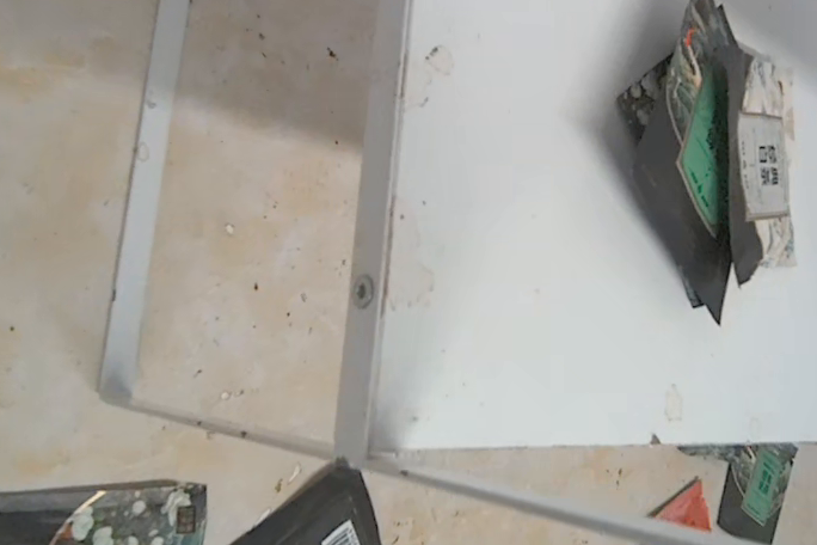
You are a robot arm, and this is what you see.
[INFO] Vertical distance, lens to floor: 31.4 cm.
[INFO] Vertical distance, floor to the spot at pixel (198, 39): 0.0 cm.
